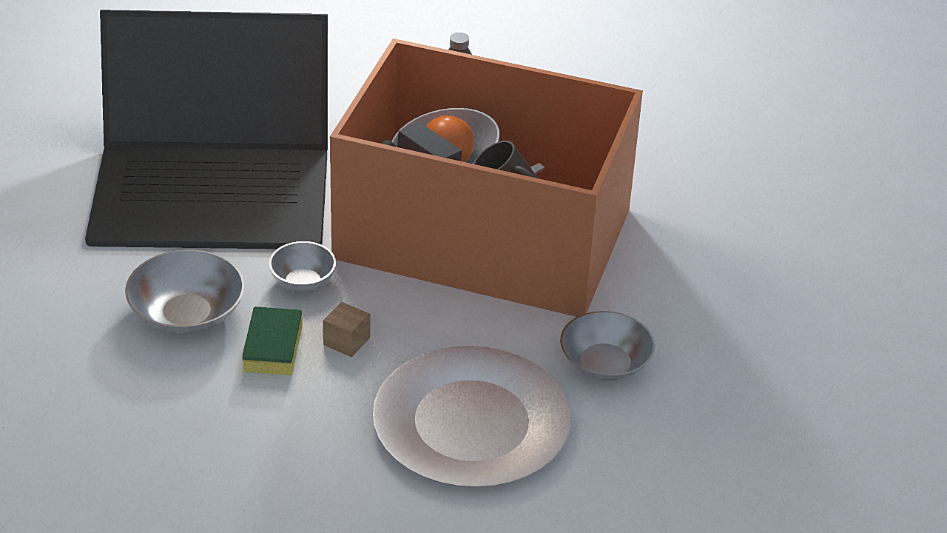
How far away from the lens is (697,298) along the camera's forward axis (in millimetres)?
2722

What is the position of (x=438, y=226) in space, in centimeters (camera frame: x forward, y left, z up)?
(265.8, 4.9, 5.6)

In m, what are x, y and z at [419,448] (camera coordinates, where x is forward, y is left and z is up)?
(2.464, 0.069, -0.235)

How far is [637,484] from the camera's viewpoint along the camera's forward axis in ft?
8.007

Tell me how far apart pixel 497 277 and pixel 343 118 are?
30.9 centimetres

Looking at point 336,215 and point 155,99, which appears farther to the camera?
point 155,99

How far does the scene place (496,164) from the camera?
2.675m

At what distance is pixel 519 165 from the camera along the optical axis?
262.2 cm

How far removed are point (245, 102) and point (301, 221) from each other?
0.235 meters

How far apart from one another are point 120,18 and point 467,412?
0.848 metres

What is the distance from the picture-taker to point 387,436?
2.470 metres

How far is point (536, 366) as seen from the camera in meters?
2.579

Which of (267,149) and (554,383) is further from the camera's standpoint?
(267,149)

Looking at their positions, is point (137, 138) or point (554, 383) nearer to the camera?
point (554, 383)

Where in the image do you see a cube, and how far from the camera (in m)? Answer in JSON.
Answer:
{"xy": [346, 329], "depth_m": 2.577}

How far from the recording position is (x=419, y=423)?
2504 mm

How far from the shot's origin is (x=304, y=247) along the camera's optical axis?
2.732m

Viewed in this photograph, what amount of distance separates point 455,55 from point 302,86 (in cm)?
27.0
